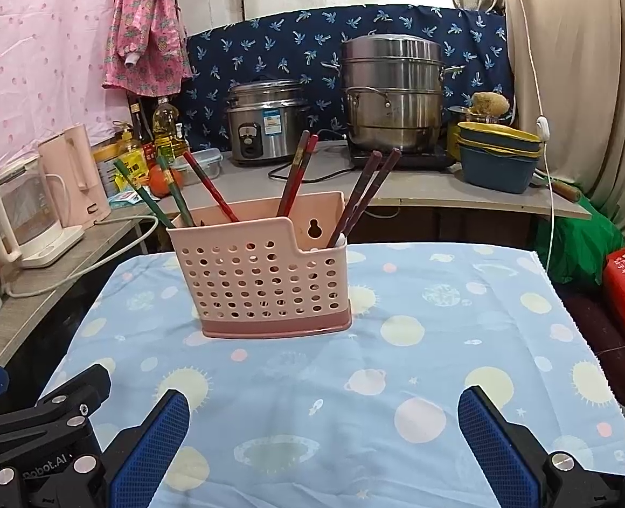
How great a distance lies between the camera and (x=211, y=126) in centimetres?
124.7

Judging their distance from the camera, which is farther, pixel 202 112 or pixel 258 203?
pixel 202 112

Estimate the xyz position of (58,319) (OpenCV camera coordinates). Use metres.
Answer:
(-0.551, 0.117, 0.561)

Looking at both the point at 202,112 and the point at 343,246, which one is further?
the point at 202,112

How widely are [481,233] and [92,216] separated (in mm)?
971

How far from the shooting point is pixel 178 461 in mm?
241

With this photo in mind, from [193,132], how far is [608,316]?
1.62 meters

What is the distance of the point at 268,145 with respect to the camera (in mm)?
942

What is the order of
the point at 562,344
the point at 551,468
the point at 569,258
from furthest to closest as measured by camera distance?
the point at 569,258, the point at 562,344, the point at 551,468

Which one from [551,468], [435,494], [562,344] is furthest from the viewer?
[562,344]

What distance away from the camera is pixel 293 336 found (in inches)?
14.78

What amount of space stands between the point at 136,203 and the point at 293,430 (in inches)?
27.75

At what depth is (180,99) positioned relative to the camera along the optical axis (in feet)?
3.87

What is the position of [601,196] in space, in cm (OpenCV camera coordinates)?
(111.3, -27.6, 93.2)

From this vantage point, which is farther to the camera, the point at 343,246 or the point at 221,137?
the point at 221,137

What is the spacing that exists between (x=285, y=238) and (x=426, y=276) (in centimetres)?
23.6

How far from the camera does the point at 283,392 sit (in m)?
0.31

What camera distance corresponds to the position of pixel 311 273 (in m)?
0.35

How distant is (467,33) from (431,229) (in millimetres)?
769

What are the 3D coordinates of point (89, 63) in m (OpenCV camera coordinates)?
(-0.783, -0.709, 0.845)

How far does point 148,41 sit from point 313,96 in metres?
0.66

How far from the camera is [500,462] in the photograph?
0.07 m

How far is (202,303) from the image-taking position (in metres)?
0.38
